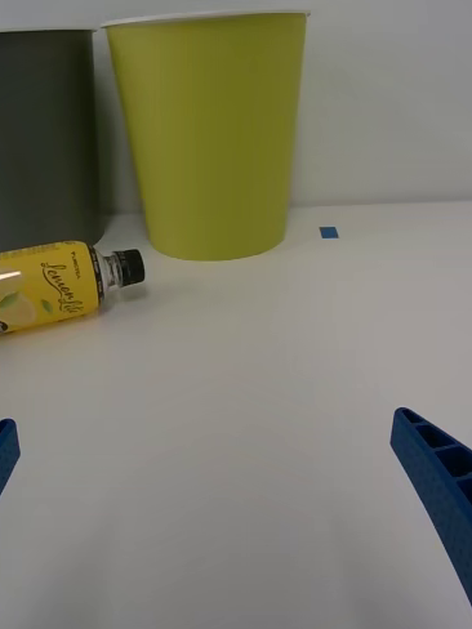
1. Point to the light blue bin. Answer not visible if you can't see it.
not visible
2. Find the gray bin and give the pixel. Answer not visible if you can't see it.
<7, 141>
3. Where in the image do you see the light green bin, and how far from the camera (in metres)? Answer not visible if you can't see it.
<209, 141>, 0.46 m
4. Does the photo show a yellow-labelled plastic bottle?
Yes
